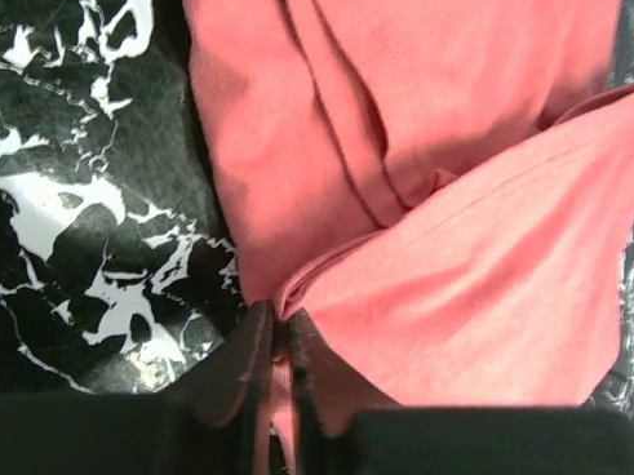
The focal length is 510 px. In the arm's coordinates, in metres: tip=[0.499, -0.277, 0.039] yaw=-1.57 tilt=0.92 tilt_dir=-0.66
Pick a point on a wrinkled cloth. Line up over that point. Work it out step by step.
Wrinkled cloth: at (430, 160)
Spot straight below the gripper: (280, 317)
Gap right in the image ≈ 0.073 m
Gap up in the image ≈ 0.047 m
Image right, in the arm's axes = (cos(yaw), sin(yaw)) = (cos(-1.57), sin(-1.57)) = (0.001, -1.000)
Image up, in the arm's axes = (-sin(yaw), cos(yaw)) = (1.000, 0.001)
Move = gap right · image right + gap up · image up = 0.073 · (0.001, -1.000) + 0.047 · (1.000, 0.001) = (0.047, -0.073) m
New position = tip + move = (0.499, -0.277) + (0.047, -0.073) = (0.546, -0.350) m
Distance to move = √(0.047² + (-0.073)²) = 0.087 m
Lined up already (within 0.02 m)? 0.087 ≥ 0.02, so no
